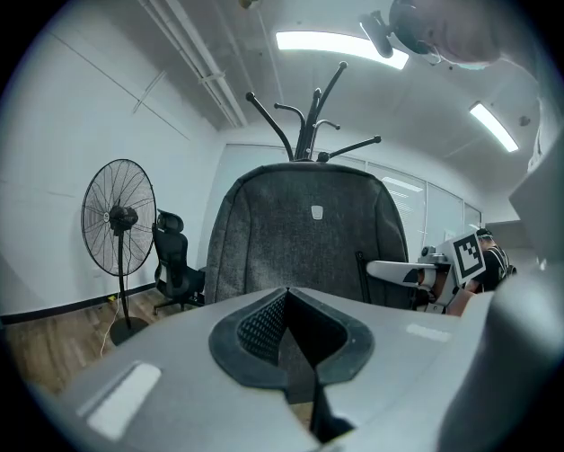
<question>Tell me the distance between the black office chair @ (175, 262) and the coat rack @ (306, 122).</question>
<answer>Best guess: 132.6 cm.</answer>
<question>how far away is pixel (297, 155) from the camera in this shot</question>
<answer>Around 33.1 cm.</answer>
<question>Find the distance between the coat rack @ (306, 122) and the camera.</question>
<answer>Maybe 33.4 cm.</answer>
